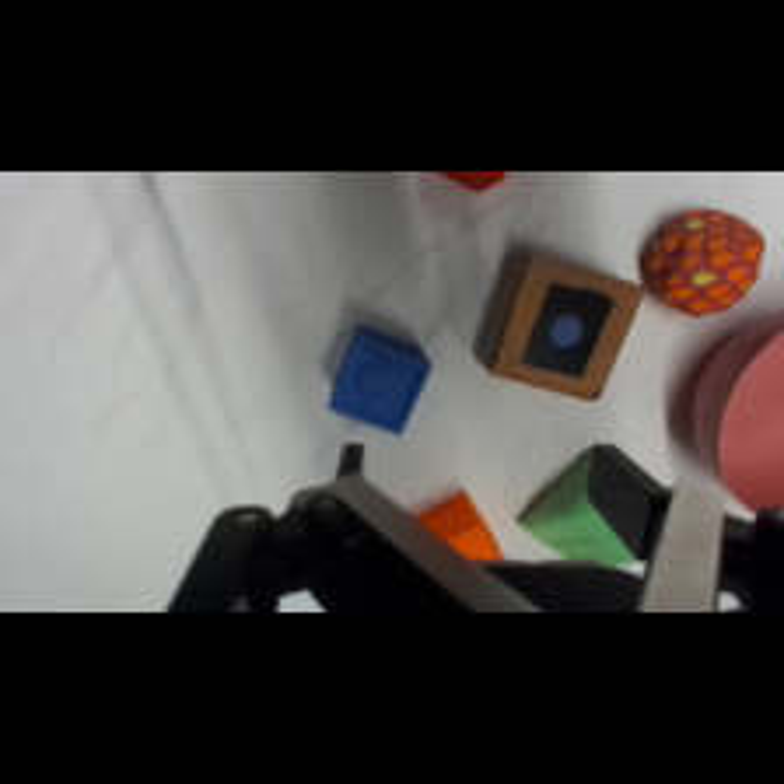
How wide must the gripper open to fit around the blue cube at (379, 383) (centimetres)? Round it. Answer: Best guess: 5 centimetres.
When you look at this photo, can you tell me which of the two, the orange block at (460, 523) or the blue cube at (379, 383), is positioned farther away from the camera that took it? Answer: The orange block is the more distant one.
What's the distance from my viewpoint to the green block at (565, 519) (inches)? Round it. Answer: It's 14 inches away.
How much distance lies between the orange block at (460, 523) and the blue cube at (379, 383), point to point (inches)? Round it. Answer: 5 inches or so.
